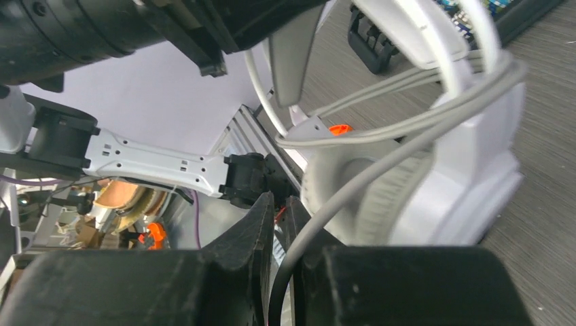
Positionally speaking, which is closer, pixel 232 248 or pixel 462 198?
pixel 232 248

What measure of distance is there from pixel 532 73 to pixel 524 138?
82 millimetres

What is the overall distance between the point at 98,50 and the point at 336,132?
0.409 metres

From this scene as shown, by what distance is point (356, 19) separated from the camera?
52.5 cm

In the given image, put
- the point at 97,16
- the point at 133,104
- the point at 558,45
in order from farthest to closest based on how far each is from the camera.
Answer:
1. the point at 133,104
2. the point at 558,45
3. the point at 97,16

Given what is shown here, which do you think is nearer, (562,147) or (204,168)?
(562,147)

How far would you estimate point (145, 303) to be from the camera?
31mm

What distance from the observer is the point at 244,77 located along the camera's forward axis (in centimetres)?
74.1

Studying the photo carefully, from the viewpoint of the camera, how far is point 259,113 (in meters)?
0.727

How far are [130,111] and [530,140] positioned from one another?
728 mm

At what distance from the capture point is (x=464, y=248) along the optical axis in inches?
1.38

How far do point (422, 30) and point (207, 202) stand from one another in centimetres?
72.6

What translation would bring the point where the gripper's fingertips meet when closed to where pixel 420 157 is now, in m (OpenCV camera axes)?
(0.074, -0.023, 0.003)

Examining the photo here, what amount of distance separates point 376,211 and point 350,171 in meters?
0.073

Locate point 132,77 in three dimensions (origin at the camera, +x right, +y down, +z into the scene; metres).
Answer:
(-0.327, -0.193, 0.630)

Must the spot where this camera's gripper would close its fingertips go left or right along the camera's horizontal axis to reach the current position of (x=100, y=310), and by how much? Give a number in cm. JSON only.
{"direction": "left", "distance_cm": 1.6}

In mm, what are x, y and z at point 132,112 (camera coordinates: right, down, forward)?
(-353, -126, 677)

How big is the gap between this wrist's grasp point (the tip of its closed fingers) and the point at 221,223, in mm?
588

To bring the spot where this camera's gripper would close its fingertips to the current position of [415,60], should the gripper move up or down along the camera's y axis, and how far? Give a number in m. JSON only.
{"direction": "up", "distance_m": 0.064}

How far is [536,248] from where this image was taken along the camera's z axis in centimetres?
30.3

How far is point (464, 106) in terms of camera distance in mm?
118

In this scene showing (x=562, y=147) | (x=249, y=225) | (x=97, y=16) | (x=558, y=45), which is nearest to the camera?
(x=249, y=225)

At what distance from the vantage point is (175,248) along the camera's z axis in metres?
0.828

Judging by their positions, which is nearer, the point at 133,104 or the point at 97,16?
the point at 97,16

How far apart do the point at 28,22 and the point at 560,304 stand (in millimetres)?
459

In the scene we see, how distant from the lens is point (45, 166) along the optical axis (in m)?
0.370

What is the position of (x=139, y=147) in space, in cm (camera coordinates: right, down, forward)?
(-21.0, -2.8, 42.5)
